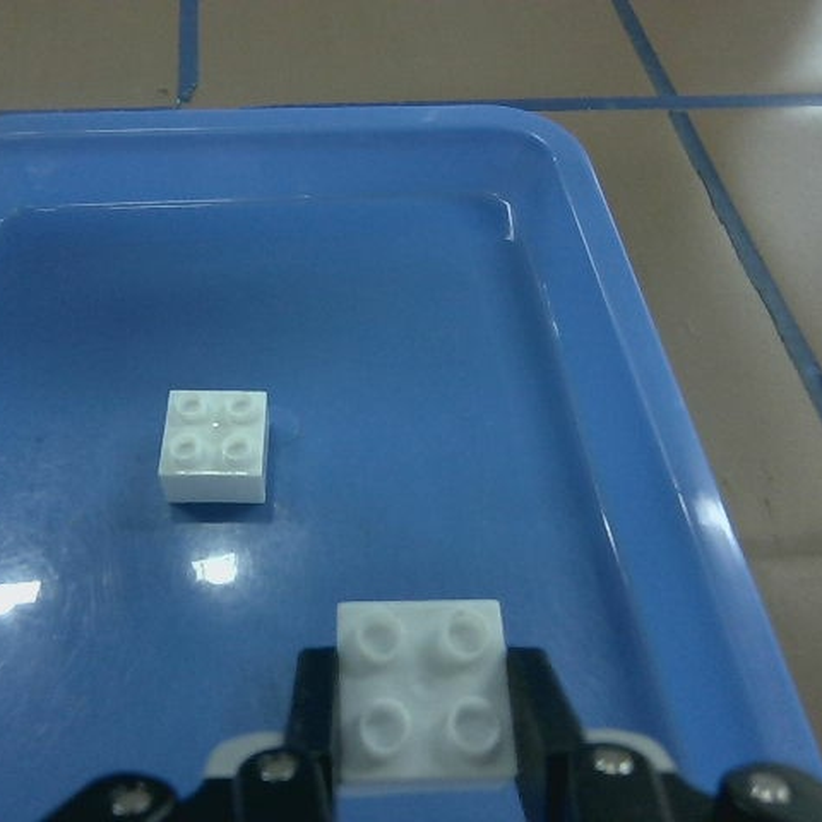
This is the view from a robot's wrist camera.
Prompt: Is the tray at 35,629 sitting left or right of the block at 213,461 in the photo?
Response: left

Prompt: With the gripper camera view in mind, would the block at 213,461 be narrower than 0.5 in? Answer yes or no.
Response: no

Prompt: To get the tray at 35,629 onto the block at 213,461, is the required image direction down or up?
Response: up

